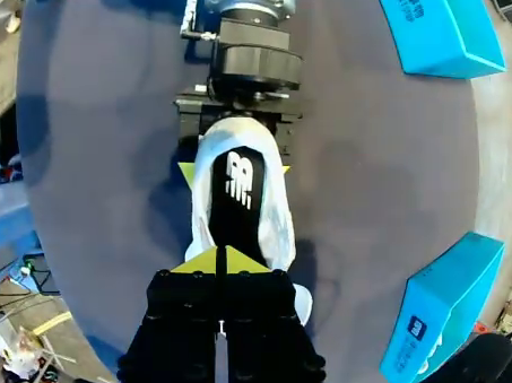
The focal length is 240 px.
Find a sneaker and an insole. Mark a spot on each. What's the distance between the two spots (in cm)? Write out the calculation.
Sneaker: at (241, 209), depth ≈ 25.6 cm
Insole: at (237, 170), depth ≈ 25.2 cm
Gap across the image ≈ 4.4 cm
Depth gap = 25.6 - 25.2 = 0.4 cm
Total distance = √(gap across the image² + depth gap²) = √(4.4² + 0.4²) = 4.4 cm
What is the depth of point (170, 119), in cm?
28.4
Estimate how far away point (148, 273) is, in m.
0.292
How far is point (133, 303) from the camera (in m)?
0.293
